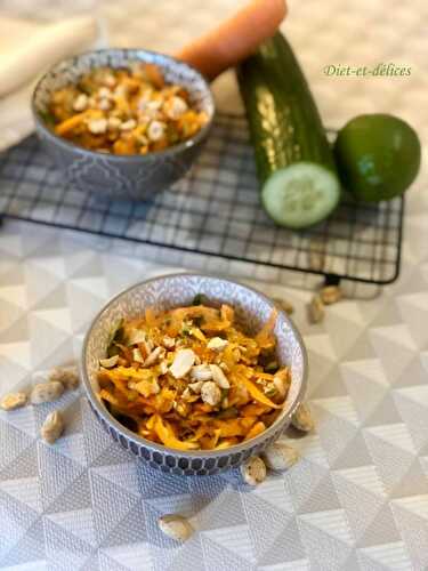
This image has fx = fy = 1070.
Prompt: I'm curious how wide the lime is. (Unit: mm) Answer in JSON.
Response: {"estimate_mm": 58}

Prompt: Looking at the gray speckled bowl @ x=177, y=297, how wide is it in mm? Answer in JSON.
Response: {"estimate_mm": 124}

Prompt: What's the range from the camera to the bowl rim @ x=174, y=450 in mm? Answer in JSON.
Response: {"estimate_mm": 534}

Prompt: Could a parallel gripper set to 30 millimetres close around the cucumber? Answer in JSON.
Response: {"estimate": false}

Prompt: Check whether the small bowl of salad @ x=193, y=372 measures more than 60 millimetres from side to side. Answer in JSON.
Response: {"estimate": true}

